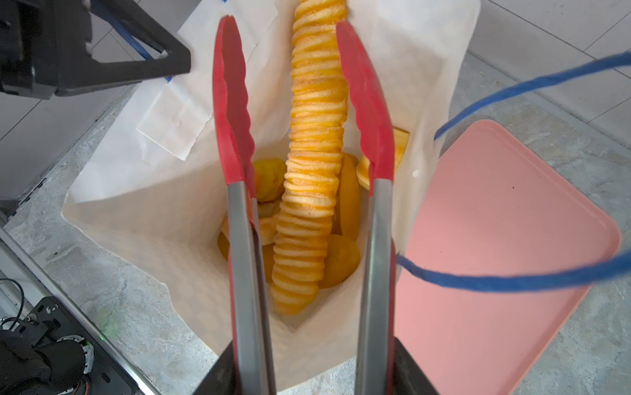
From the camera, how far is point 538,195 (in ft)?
1.371

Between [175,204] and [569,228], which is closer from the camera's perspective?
[175,204]

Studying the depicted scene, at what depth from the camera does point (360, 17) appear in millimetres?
231

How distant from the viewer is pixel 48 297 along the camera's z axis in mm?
408

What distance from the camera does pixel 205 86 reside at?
0.202m

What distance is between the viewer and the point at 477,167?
16.92 inches

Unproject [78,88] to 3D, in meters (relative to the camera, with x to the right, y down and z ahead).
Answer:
(-0.129, -0.056, 0.145)

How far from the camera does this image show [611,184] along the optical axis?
0.422 meters

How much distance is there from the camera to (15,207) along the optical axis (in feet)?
1.510

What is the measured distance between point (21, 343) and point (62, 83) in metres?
0.333

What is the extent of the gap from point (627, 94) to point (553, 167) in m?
0.130

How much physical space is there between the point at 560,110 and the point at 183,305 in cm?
60.8

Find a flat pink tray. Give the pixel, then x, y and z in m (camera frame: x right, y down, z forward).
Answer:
(501, 252), at (0.281, 0.077, 0.401)

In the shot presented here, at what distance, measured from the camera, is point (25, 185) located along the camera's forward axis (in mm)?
485

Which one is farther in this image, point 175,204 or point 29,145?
point 29,145

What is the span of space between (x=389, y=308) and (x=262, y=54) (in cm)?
22.6

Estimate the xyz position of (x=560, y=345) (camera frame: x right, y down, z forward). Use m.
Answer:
(0.348, 0.195, 0.376)

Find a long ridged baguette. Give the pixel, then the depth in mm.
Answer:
(314, 151), 258 mm

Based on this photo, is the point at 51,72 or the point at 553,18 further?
the point at 553,18
